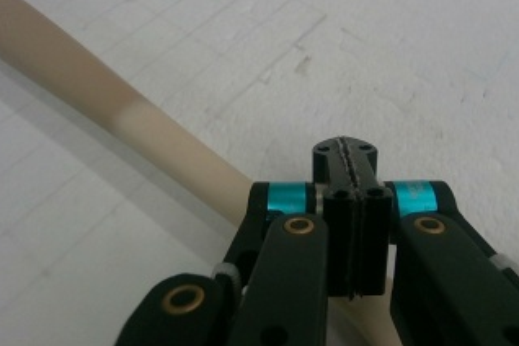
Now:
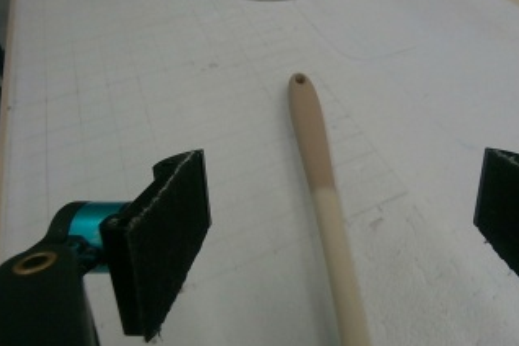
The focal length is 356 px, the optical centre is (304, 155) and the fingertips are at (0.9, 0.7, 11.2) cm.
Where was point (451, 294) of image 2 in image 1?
[437, 112]
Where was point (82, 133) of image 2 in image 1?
out of view
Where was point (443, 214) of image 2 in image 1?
[382, 25]
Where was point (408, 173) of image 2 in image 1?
out of view
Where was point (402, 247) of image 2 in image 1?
[350, 81]
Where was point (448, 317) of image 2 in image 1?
[446, 140]
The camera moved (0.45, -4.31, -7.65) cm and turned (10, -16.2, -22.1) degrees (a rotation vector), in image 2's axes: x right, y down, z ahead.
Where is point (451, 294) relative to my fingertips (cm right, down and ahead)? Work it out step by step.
Match in image 1: (437, 112)
Lens distortion: small
Corrected for the turn = (437, 112) rotated by (-10, 16.2, 22.1) degrees = (564, 256)
Parallax in x = 564 - 451 = 113 px
Pixels from centre = 564 - 304 = 260 px
Depth = (focal length * move right - pixels from centre * move ahead) / parallax = (356 * 0.45 - 260 * (-7.65)) / 113 = (160.2 - (-1989)) / 113 = 2149.2 / 113 = 19.0 cm
Right of the camera = (x - centre x) * depth / focal length = (451 - 304) * 19.0 / 356 = 7.8 cm
Down from the camera = (y - centre y) * depth / focal length = (294 - 155) * 19.0 / 356 = 7.4 cm
From the fingertips = (right, down, depth) - fingertips = (7.8, 7.4, 19.0) - (0.9, 0.7, 11.2) = (6.9, 6.7, 7.8) cm
Would closing now pinch that exact spot? no
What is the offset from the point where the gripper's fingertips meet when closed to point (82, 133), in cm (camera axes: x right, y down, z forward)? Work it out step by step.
Match in image 1: out of view, so can't triangulate
Estimated depth ~ 26.1 cm
Right of the camera ~ -16.5 cm
Down from the camera ~ -1.7 cm
From the fingertips = (right, down, depth) - fingertips = (-16.5, -1.7, 26.1) - (0.9, 0.7, 11.2) = (-17.4, -2.4, 14.9) cm
Would closing now pinch that exact spot? no
